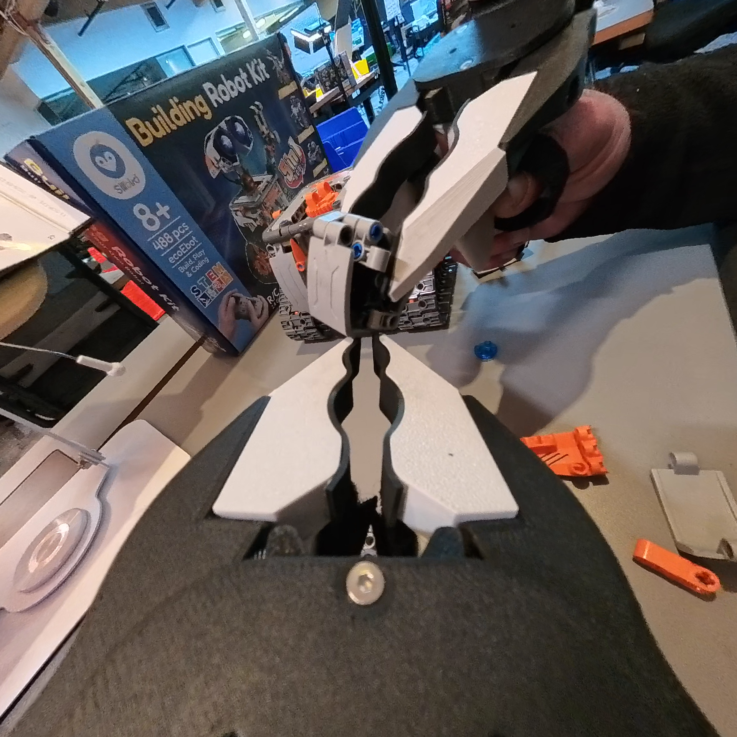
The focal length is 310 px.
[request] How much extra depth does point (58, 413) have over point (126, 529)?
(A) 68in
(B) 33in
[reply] (B) 33in
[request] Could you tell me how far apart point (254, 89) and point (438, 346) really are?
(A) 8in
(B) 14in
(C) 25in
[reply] (B) 14in
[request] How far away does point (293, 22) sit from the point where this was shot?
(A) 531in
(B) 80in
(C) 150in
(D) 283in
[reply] (C) 150in
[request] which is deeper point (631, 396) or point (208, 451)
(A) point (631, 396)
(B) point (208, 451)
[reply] (A) point (631, 396)
